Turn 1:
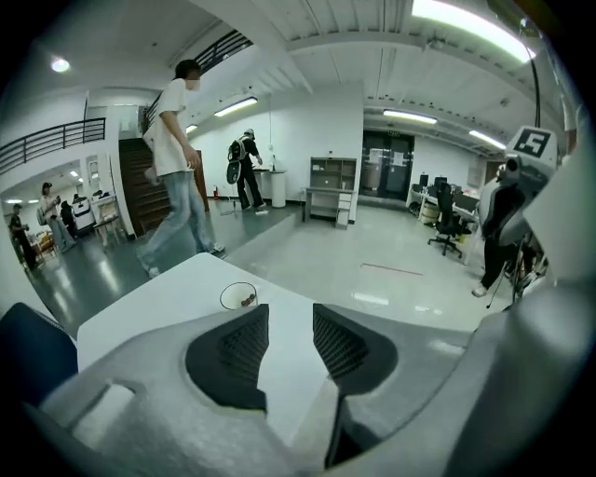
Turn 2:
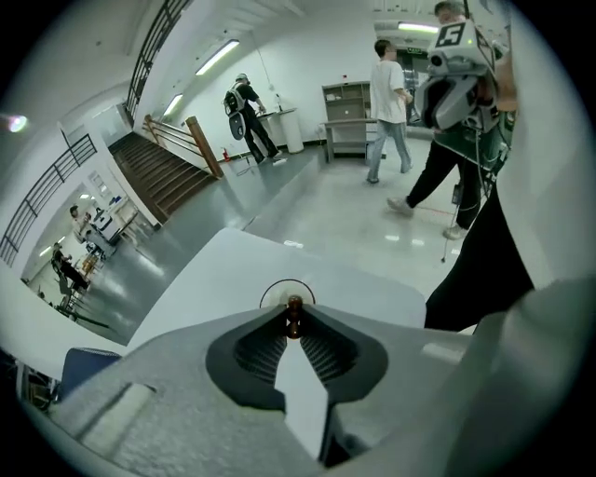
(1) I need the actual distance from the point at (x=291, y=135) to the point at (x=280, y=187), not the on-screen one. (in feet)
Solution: 5 feet
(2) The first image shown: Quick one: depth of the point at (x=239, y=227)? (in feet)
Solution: 6 feet
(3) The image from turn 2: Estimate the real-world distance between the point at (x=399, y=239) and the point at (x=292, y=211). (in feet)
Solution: 4 feet
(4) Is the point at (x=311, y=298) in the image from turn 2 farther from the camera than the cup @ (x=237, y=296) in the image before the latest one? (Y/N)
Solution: N
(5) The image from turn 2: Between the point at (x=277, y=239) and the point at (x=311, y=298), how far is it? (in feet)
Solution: 4 feet
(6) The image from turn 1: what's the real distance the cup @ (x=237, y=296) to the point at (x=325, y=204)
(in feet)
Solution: 9 feet
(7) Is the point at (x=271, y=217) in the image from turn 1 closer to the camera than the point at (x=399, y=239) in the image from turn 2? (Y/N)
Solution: N
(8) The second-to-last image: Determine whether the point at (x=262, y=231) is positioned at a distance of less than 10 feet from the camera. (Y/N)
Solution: Y
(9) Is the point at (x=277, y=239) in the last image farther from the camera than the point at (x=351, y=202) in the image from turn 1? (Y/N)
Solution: N
